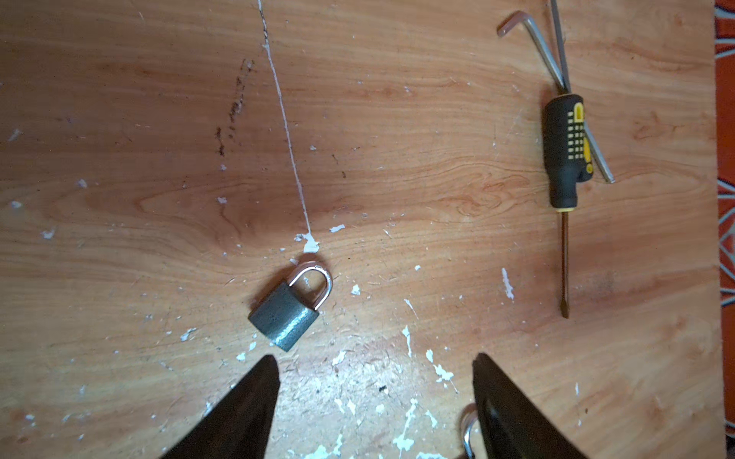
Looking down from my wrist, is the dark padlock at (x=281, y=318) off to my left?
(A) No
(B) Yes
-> B
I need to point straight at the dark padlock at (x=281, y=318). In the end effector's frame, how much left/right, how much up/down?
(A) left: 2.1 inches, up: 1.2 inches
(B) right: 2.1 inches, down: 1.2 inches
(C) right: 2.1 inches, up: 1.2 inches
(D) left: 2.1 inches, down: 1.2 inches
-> D
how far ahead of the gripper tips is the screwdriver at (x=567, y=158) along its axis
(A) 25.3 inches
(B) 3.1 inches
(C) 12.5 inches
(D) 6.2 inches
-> D
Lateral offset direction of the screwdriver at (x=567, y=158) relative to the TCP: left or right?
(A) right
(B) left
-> A
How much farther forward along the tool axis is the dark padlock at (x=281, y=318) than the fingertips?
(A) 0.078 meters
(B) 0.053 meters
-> B
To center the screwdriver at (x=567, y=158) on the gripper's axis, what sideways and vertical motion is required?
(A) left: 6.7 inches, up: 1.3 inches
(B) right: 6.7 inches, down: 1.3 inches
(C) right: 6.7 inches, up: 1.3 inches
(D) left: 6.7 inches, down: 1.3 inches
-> C
